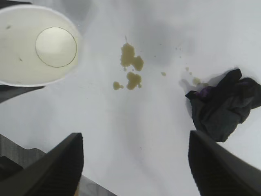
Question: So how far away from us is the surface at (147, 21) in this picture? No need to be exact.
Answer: 33 cm

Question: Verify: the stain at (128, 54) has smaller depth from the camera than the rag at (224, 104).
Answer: no

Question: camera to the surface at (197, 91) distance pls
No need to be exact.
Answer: 31 cm

